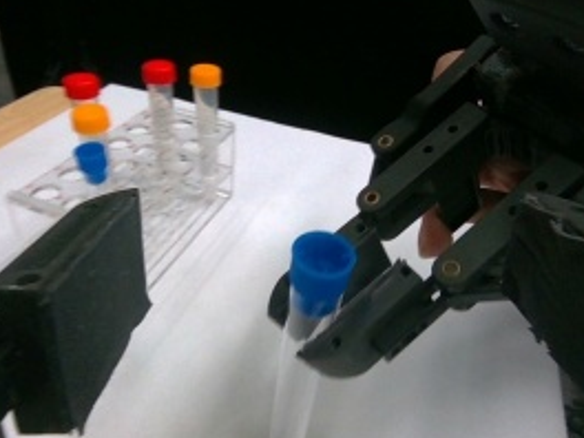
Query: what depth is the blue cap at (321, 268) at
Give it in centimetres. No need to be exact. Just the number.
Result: 14
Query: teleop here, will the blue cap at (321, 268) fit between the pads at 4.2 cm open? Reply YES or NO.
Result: YES.
